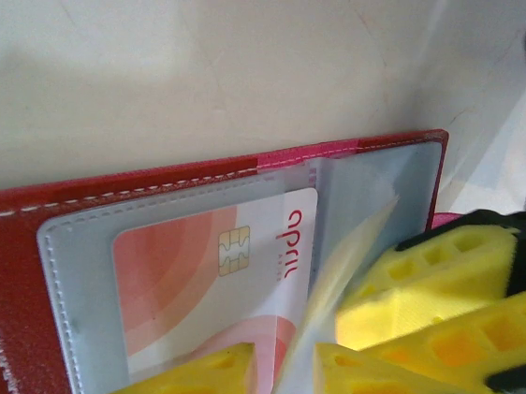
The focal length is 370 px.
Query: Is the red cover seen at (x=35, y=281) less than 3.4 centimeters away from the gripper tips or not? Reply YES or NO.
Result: NO.
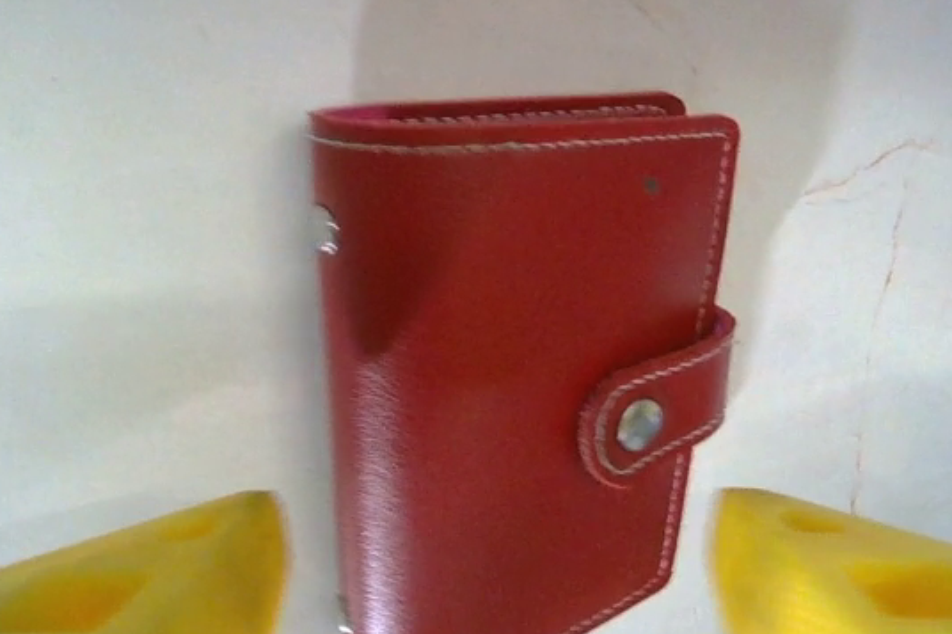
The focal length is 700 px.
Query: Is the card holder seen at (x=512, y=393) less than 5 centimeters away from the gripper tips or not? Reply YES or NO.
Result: YES.
